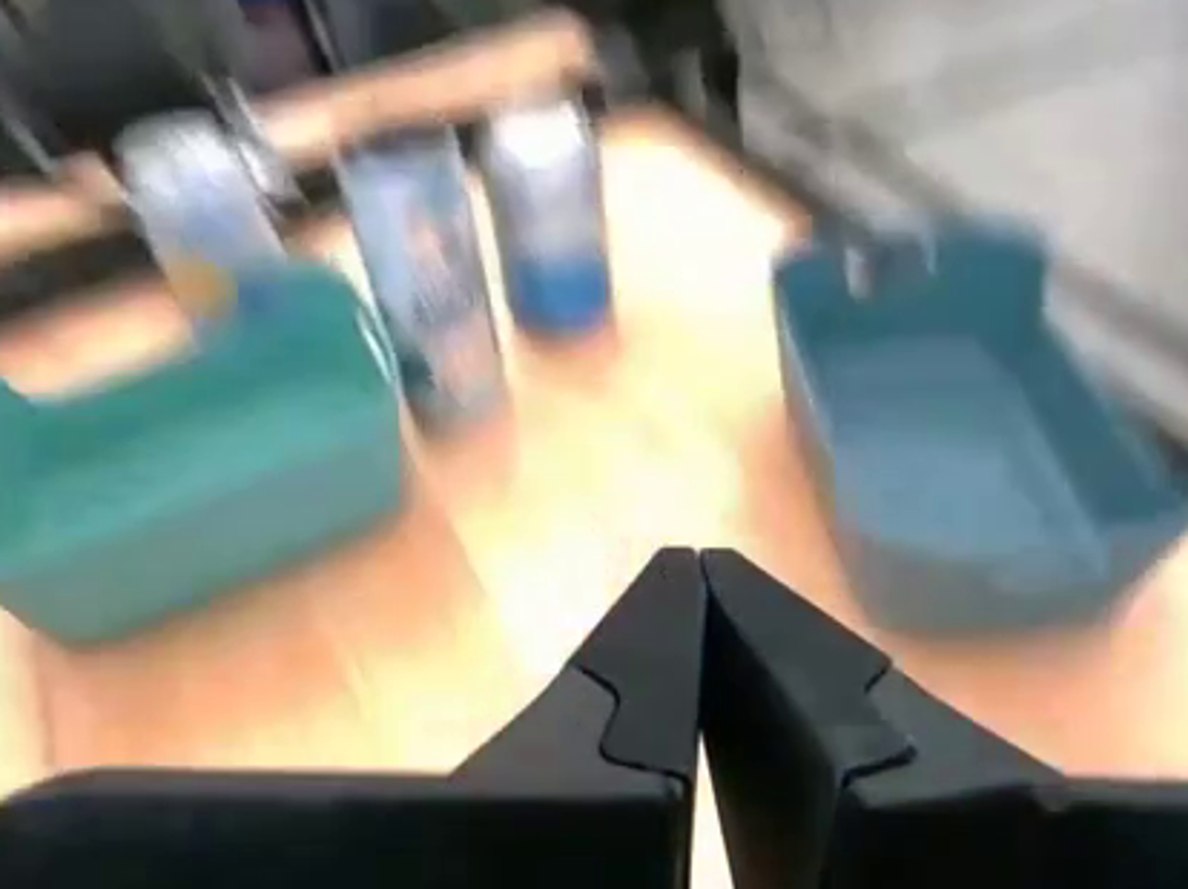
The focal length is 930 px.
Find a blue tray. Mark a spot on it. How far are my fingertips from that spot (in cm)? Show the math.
Where the fingertips would meet: pixel (698, 575), depth ~ 10.9 cm
Blue tray: pixel (1011, 506), depth ~ 43.6 cm
Forward = object depth - fingertip depth = 43.6 - 10.9 = 32.7 cm
Right of the fingertips ~ 17.9 cm
Down from the fingertips ~ 2.4 cm
Straight-line distance = sqrt(forward**2 + right**2 + down**2) = sqrt(32.7**2 + 17.9**2 + 2.4**2) = 37.4 cm
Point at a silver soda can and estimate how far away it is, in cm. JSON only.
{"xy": [406, 167], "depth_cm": 40.7}
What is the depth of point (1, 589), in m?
0.36
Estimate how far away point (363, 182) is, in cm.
40.3
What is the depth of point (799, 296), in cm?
47.7
